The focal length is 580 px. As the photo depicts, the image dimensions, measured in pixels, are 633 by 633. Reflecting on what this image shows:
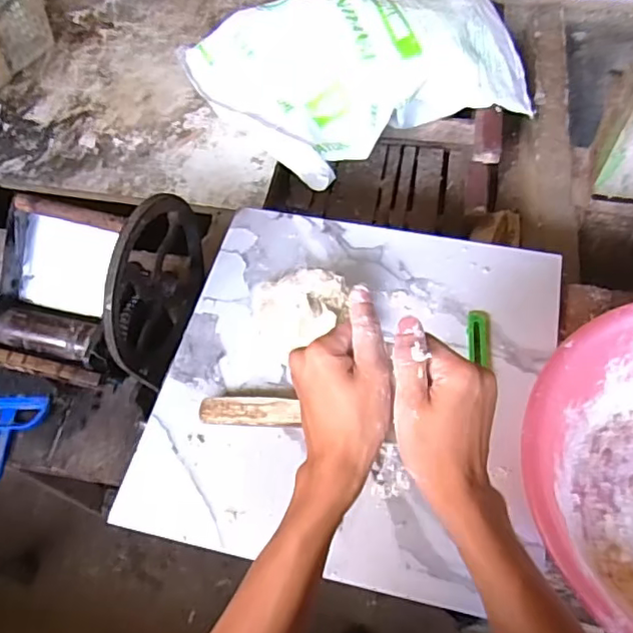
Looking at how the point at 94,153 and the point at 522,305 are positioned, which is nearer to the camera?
the point at 522,305

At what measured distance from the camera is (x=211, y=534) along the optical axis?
2.157 feet

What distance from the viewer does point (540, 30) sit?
1.491 metres

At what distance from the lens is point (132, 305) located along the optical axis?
2.714 feet

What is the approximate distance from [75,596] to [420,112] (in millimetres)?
1421

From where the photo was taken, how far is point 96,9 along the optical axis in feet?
5.289

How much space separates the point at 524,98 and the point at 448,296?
0.706 meters

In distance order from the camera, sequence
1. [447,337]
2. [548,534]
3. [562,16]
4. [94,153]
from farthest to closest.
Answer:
[562,16], [94,153], [447,337], [548,534]

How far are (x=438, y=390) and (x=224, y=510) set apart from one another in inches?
15.14

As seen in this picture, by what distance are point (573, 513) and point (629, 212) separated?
0.688 m

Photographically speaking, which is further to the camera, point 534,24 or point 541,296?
point 534,24

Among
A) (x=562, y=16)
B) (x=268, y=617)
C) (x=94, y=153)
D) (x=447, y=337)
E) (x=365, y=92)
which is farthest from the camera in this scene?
(x=562, y=16)

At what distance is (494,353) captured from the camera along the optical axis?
0.763 m

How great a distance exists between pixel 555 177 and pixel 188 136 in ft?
2.638

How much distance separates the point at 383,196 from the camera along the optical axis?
144.4 cm

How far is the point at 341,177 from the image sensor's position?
146.6cm

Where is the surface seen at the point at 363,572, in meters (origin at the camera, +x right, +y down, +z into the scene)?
(0.052, 0.285, 0.631)

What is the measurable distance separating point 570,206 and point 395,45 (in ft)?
1.572

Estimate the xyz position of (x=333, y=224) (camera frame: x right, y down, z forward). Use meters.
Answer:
(0.026, -0.140, 0.889)

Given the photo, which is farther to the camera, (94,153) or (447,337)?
(94,153)

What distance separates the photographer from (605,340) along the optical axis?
0.651m

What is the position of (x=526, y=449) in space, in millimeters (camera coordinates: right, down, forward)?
(220, 139, 593)

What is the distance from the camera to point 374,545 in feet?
2.111
